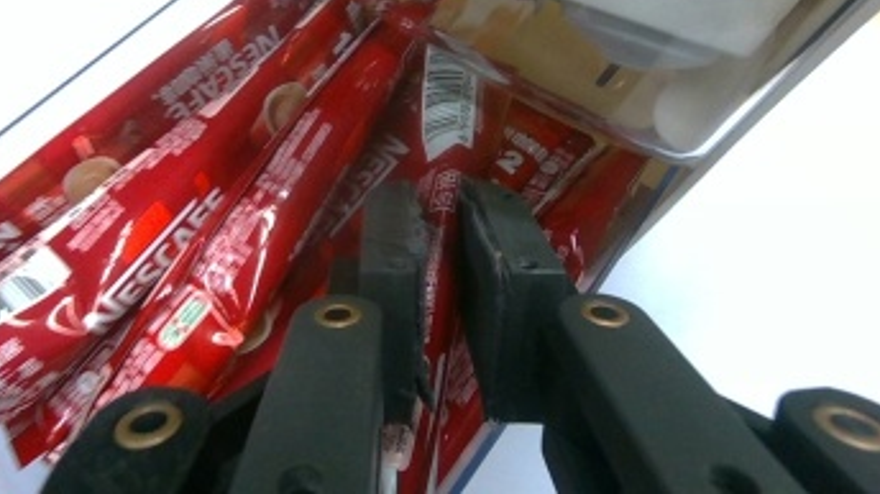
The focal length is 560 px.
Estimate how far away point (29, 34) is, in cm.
23.2
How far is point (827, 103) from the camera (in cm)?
27.3
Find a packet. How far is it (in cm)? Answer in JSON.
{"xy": [195, 72], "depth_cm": 14.3}
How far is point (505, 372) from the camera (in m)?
0.076
